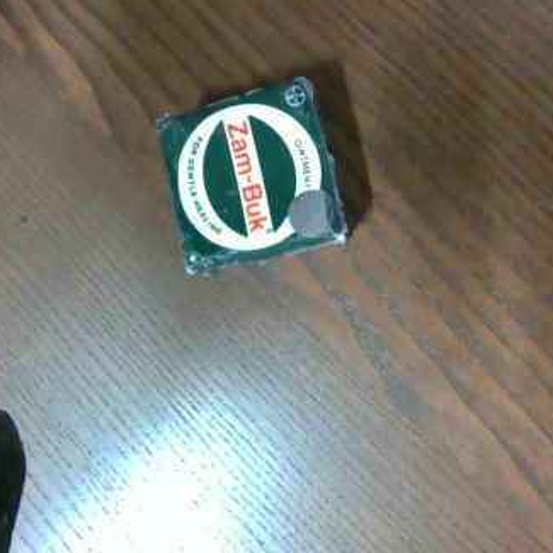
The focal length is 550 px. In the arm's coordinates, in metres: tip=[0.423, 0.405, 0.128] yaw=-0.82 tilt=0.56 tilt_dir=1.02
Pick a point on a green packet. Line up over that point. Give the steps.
Green packet: pixel (249, 162)
Going straight down, the gripper lands at: (341, 366)
Gap right in the image ≈ -0.034 m
Gap up in the image ≈ 0.078 m
Image right, in the arm's axes = (cos(yaw), sin(yaw)) = (cos(-0.82), sin(-0.82)) = (0.682, -0.731)
Image up, in the arm's axes = (-sin(yaw), cos(yaw)) = (0.731, 0.682)
Move = gap right × image right + gap up × image up = -0.034 × (0.682, -0.731) + 0.078 × (0.731, 0.682) = (0.034, 0.078) m
Target = tip + move = (0.423, 0.405) + (0.034, 0.078) = (0.457, 0.483) m
Length of the move = √(0.034² + 0.078²) = 0.085 m
Lined up already (within 0.02 m)? 0.085 ≥ 0.02, so no
